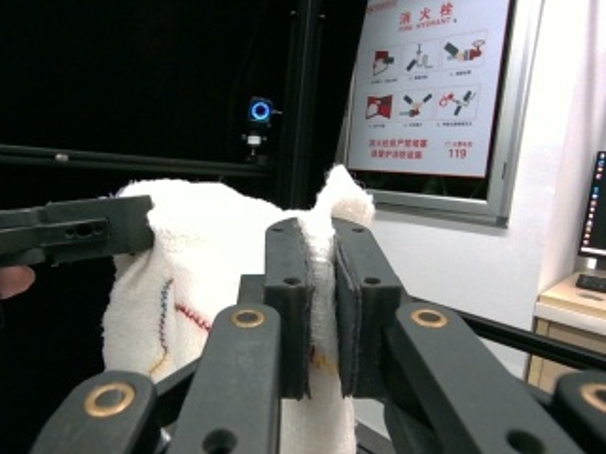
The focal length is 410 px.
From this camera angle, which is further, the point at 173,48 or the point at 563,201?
the point at 563,201

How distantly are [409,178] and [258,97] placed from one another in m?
0.570

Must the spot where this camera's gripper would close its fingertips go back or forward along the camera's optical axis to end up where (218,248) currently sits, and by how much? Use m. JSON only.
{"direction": "forward", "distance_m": 0.049}

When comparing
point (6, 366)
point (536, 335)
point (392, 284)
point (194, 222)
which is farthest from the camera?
point (6, 366)

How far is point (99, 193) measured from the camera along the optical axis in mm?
1070

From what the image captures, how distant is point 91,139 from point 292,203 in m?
0.628

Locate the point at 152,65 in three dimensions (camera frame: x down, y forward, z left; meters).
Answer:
(-0.441, 1.094, 0.411)

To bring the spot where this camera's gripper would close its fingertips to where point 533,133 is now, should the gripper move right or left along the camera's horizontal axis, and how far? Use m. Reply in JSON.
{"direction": "right", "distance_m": 0.627}

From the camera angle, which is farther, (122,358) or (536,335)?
(536,335)

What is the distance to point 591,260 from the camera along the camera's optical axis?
148.1 cm

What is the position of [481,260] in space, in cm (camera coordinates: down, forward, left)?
(9.9, 126.3, -53.3)

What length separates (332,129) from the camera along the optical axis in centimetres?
136.1

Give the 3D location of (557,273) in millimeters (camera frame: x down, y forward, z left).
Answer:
(145, 1322, -790)

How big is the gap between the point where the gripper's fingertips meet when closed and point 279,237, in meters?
0.014

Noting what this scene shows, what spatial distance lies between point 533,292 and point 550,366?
8.38 inches

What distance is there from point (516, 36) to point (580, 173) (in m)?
0.477

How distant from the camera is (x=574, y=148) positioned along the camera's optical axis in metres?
1.218

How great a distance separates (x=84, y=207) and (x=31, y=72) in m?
0.966

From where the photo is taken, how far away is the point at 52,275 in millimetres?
1087

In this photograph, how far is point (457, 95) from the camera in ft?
4.193

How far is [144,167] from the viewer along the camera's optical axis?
3.510 ft

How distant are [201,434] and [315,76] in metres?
1.372

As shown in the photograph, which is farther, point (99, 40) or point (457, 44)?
point (457, 44)

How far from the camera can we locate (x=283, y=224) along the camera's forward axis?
0.117 meters

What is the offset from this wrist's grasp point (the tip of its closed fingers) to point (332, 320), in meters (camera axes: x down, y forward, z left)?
(0.016, -0.015, -0.004)

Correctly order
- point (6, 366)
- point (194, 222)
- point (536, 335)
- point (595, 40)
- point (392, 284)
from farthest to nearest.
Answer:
point (595, 40), point (6, 366), point (536, 335), point (194, 222), point (392, 284)

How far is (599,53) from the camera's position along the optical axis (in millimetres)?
1242
